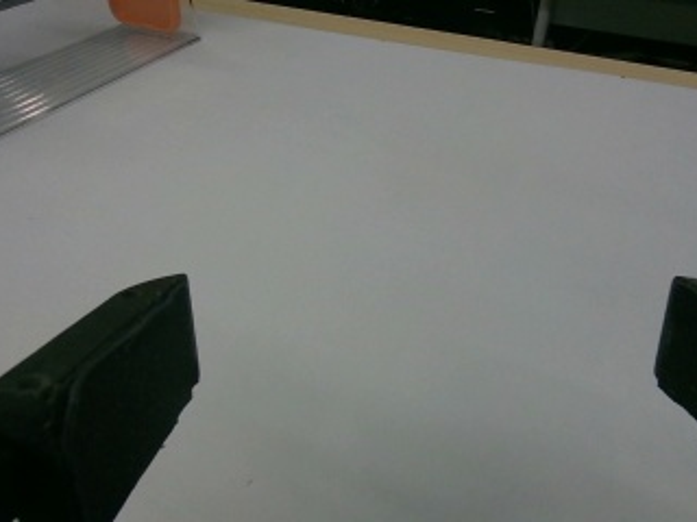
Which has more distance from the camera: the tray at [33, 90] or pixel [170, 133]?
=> The tray at [33, 90]
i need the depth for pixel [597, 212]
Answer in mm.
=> 242 mm
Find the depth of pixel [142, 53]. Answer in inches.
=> 16.4 in
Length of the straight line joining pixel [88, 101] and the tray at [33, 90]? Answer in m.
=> 0.052 m
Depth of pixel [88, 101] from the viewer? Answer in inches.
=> 14.2 in
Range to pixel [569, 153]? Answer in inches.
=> 11.0 in
